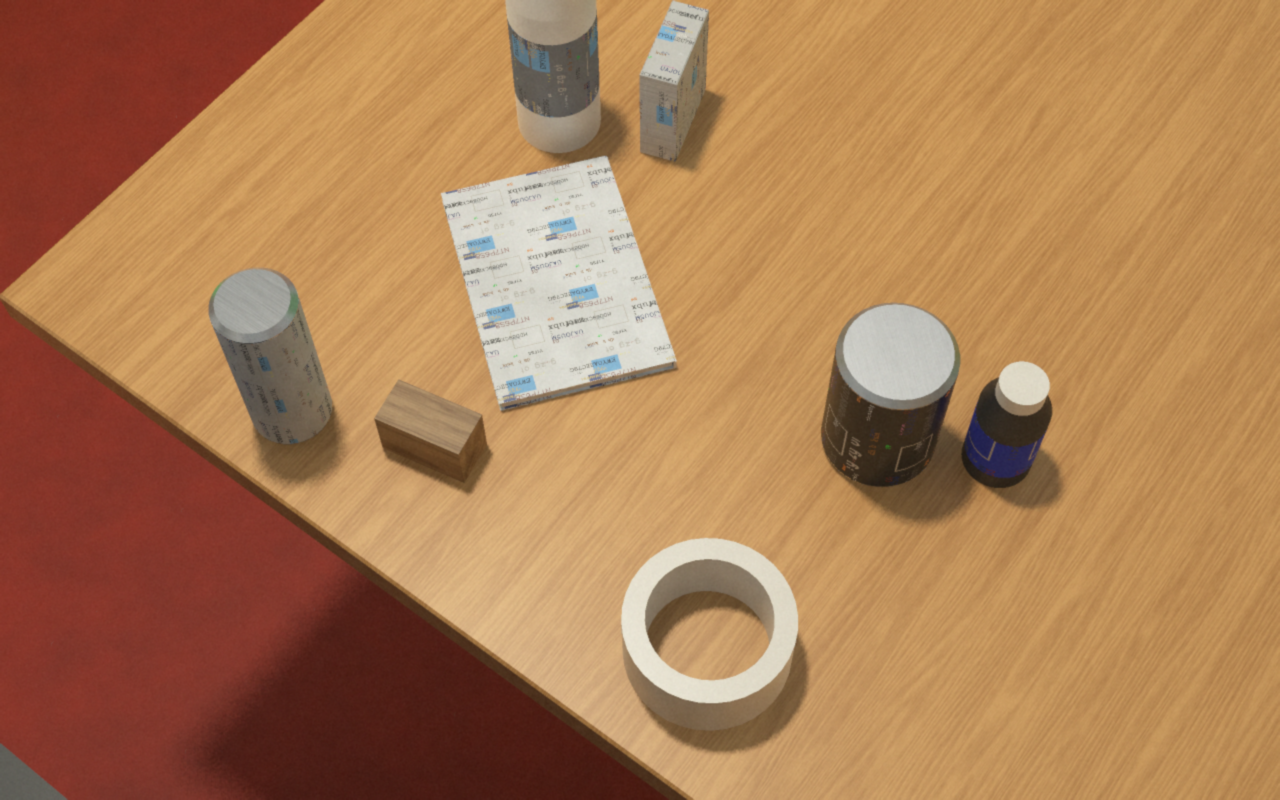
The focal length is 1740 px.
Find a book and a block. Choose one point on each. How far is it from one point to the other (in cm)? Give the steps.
Book: at (556, 283), depth ≈ 117.3 cm
Block: at (431, 430), depth ≈ 108.4 cm
Gap in the image plane ≈ 12.3 cm
Depth gap = 117.3 − 108.4 = 8.9 cm
Total distance = √(gap in the image plane² + depth gap²) = √(12.3² + 8.9²) = 15.2 cm
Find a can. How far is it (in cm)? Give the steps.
Position in the image: (271, 354)
Edges: (230, 369), (313, 342)
Apparent size = √((313 − 230)² + (369 − 342)²) = 87 px
Real size ≈ 5.1 cm
Depth = focal length × real size ÷ apparent size = 1740 × 5.1 ÷ 87 = 102.0 cm
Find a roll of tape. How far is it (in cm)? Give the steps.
Position in the image: (720, 576)
Edges: (709, 538), (709, 730)
Apparent size = 730 − 538 = 192 px
Real size ≈ 11.3 cm
Depth = focal length × real size ÷ apparent size = 1740 × 11.3 ÷ 192 = 102.4 cm
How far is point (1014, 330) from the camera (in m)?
1.165
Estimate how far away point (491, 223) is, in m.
1.198
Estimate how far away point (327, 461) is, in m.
1.118
